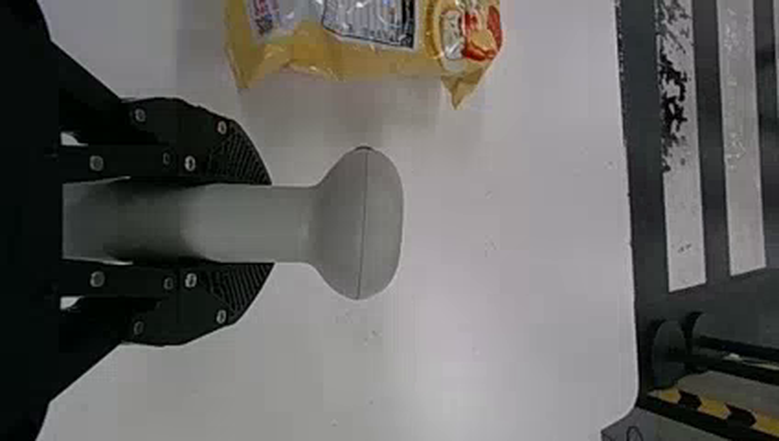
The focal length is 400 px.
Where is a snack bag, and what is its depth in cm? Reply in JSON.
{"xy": [333, 39], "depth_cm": 24.8}
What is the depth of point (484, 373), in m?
0.385
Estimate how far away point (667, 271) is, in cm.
203.4
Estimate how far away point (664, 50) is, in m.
2.076
